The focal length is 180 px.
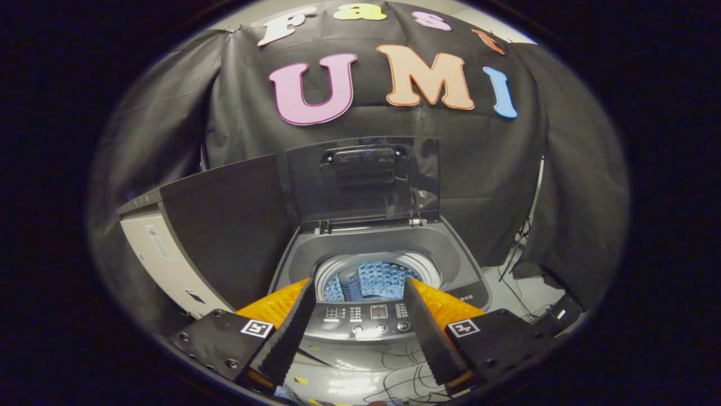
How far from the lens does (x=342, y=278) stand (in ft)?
1.589

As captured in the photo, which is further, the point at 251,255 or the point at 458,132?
the point at 458,132

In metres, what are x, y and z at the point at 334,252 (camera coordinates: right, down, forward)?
(-0.075, 0.118, 0.443)

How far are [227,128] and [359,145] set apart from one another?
52.5 centimetres

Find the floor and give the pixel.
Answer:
(349,389)

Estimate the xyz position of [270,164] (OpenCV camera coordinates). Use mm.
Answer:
(-203, -115, 348)

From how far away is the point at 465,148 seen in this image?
1.770 ft

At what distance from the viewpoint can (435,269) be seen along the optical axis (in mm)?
380

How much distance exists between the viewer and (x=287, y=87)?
439 mm

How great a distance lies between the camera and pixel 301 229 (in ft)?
1.447

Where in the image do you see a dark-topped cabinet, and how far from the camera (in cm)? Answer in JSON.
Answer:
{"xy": [208, 225], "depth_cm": 15.9}

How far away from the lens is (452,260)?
1.036 ft

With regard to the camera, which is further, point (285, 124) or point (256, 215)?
point (285, 124)

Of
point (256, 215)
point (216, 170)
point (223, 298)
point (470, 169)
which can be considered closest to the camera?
point (223, 298)

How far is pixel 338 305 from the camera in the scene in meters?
0.230

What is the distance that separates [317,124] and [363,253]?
46.4 cm

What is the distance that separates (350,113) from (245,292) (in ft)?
1.886

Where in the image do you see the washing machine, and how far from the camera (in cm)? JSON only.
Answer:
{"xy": [376, 265], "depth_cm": 50.1}

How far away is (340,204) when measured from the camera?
42.9cm

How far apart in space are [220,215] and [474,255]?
995 millimetres
